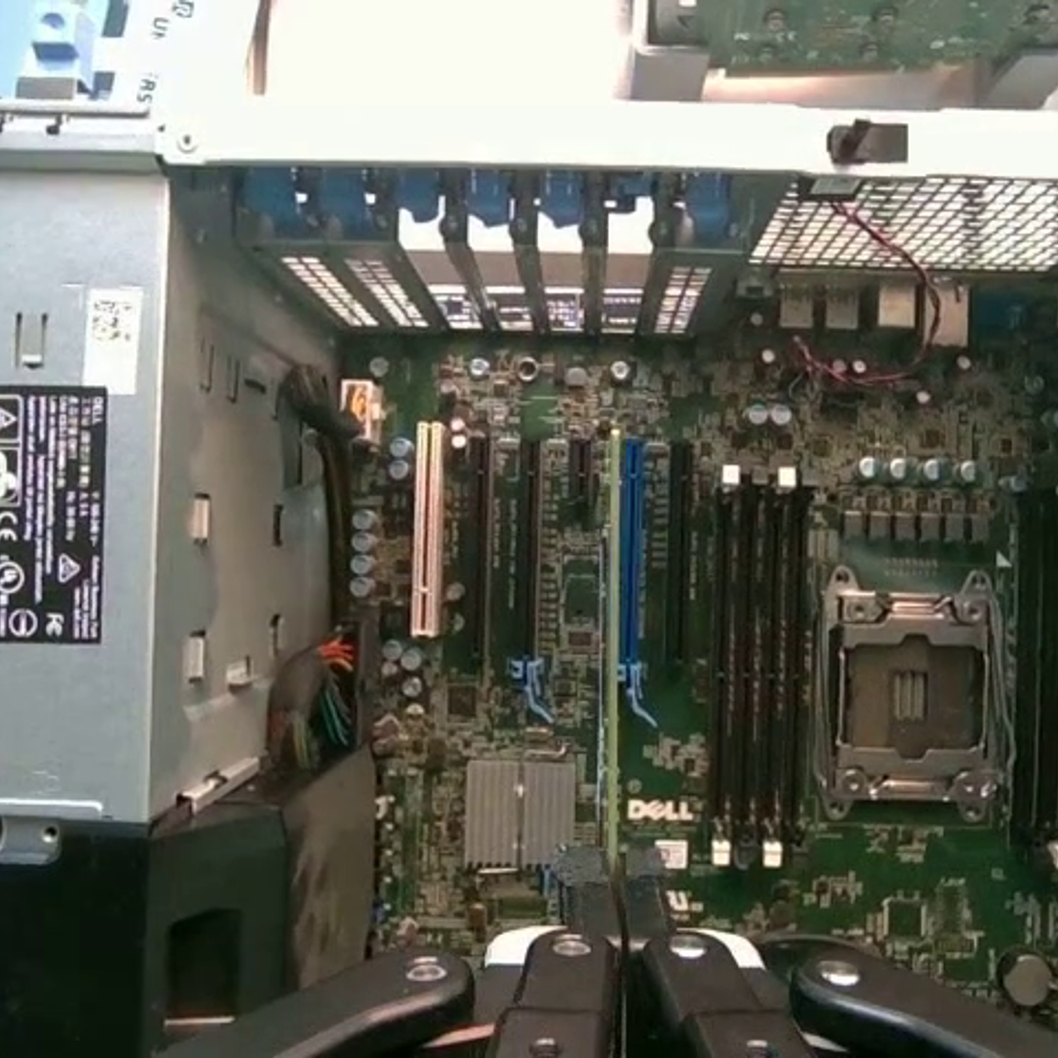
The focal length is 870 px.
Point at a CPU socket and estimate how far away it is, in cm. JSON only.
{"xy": [909, 662], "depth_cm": 35.3}
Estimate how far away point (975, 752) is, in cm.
35.0
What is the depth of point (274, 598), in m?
0.30
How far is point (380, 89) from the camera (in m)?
0.38
